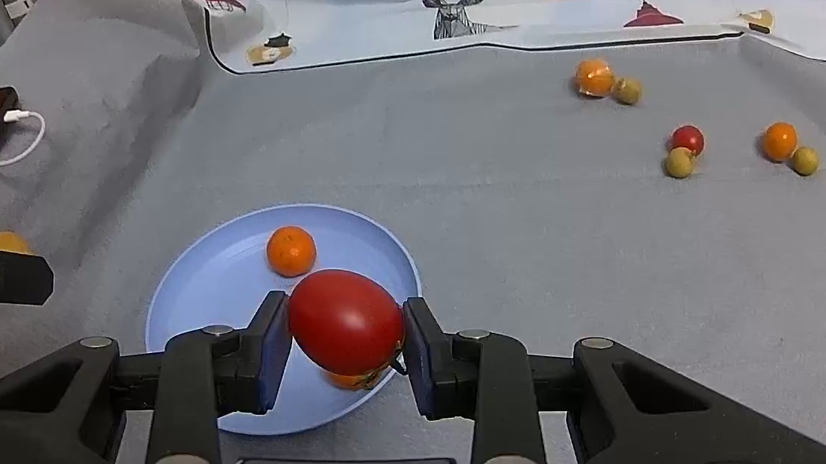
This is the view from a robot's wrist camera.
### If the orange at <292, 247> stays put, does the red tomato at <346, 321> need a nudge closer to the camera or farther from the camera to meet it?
Farther

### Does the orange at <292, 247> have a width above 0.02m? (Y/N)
Y

